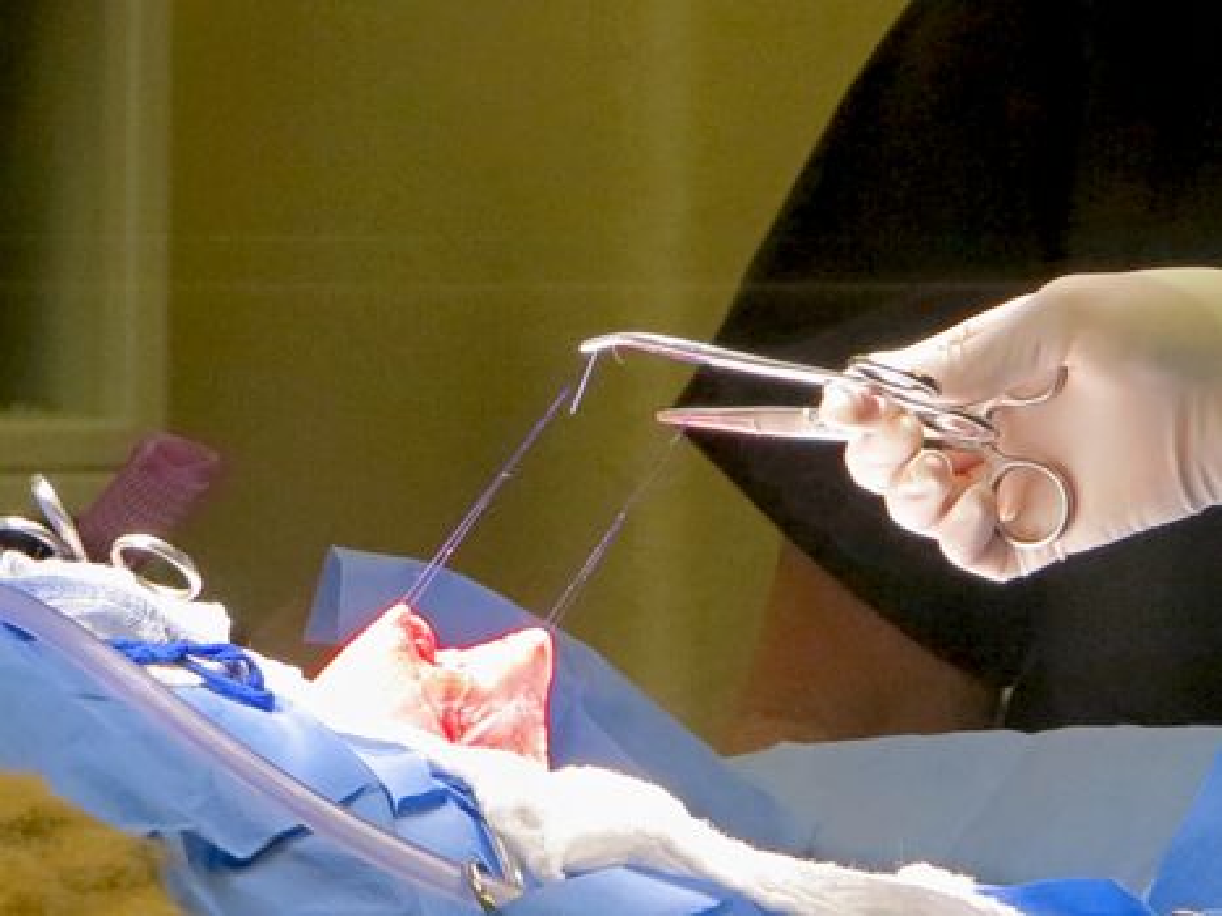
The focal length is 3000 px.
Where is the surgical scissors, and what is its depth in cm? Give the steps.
Position in the image: (867, 378)
Edge pixels: (584, 341), (1061, 472)
Size in pixels = √((1061 - 584)² + (472 - 341)²) = 495 px
Real size ≈ 15.5 cm
Depth = focal length × real size / size in pixels = 3000 × 15.5 / 495 = 93.9 cm
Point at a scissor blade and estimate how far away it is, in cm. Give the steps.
Position in the image: (754, 422)
Edge pixels: (655, 414), (843, 433)
Size in pixels = √((843 - 655)² + (433 - 414)²) = 189 px
Real size ≈ 6.0 cm
Depth = focal length × real size / size in pixels = 3000 × 6.0 / 189 = 95.2 cm
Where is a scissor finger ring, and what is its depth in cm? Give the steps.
Position in the image: (1058, 488)
Edge pixels: (1021, 459), (1045, 545)
Size in pixels = √((1045 - 1021)² + (545 - 459)²) = 89 px
Real size ≈ 2.9 cm
Depth = focal length × real size / size in pixels = 3000 × 2.9 / 89 = 97.8 cm
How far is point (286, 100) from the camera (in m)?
1.20
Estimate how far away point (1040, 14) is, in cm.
118.9
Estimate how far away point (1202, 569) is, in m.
1.16
